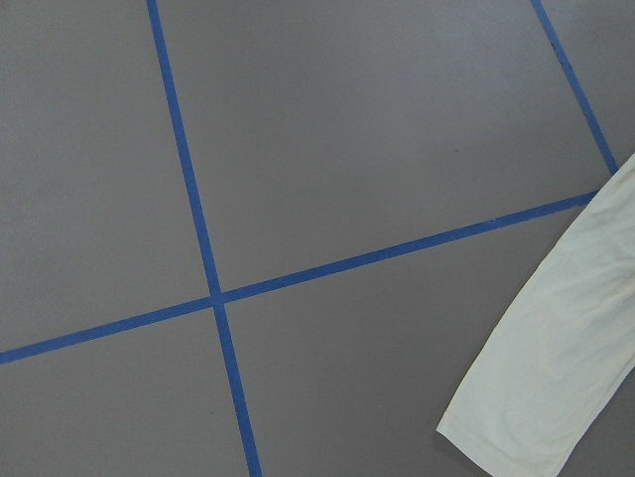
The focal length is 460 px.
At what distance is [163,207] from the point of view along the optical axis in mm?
438

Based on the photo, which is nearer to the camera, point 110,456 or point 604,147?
point 110,456

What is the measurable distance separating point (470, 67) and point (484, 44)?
0.032 m

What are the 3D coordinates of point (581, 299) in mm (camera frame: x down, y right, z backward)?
(53, 238, -415)

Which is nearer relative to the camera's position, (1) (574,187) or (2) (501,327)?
(2) (501,327)

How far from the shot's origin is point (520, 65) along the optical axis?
47.7cm

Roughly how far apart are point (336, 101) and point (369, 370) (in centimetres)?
26.2

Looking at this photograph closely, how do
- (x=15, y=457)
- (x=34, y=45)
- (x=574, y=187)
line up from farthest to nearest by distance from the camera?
(x=34, y=45), (x=574, y=187), (x=15, y=457)

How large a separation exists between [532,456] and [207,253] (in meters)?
0.330

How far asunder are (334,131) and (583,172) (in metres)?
0.246

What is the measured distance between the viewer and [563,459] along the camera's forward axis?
15.13 inches

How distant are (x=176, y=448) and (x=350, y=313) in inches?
7.33

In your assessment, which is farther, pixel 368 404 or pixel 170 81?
pixel 170 81

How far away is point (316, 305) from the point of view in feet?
1.367

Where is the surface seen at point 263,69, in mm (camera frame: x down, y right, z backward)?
(-177, -56, -475)

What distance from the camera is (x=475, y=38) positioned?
19.09 inches

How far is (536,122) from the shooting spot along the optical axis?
0.461 m

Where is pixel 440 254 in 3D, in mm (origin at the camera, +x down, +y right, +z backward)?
(13, 113, -428)

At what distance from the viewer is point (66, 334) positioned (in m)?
0.410

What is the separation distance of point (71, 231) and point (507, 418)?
0.425m

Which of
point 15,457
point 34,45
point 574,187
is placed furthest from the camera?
point 34,45

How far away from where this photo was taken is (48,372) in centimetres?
40.2

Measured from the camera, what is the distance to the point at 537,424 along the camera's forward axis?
39.0 cm
